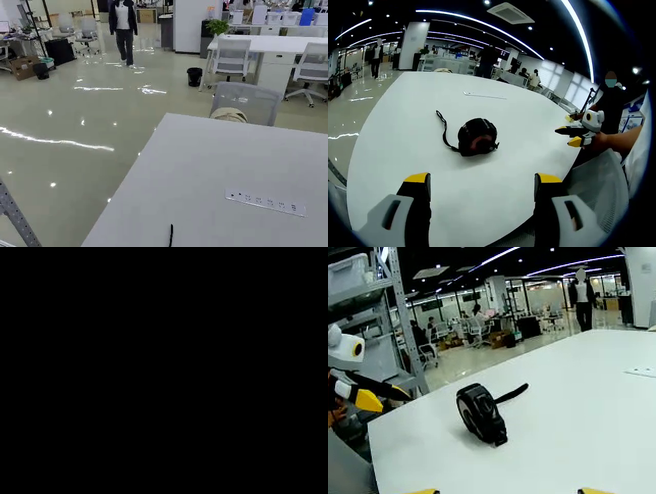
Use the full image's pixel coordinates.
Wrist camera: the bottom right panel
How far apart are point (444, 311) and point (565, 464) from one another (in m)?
6.011

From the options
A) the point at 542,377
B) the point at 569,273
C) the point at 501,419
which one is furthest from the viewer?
the point at 569,273

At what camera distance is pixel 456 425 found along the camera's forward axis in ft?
1.360

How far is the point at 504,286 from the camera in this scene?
18.750 ft

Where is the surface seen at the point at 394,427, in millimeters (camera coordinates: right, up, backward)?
(-237, -133, -470)

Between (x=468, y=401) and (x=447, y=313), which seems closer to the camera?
(x=468, y=401)

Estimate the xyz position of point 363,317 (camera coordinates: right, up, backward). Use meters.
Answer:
(-1.372, 0.592, -1.952)

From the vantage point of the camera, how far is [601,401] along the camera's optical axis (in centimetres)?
36.9

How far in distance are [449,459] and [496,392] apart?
25.3cm

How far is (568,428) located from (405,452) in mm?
292

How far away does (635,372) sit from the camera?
17.89 inches

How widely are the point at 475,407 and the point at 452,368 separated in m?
3.655

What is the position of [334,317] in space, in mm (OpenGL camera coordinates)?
(-1023, 369, -1095)

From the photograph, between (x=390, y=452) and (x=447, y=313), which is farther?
(x=447, y=313)

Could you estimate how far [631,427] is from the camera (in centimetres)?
27.0

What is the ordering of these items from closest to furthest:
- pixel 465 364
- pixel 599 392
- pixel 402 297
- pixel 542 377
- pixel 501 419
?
pixel 501 419 → pixel 599 392 → pixel 542 377 → pixel 402 297 → pixel 465 364

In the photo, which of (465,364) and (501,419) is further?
(465,364)

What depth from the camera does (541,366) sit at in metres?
0.651

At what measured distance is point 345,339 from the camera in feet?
1.047

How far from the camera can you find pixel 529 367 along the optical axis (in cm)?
67.1

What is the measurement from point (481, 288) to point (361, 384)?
19.879 ft

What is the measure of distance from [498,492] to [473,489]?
3.5cm

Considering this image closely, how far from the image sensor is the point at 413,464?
319 millimetres
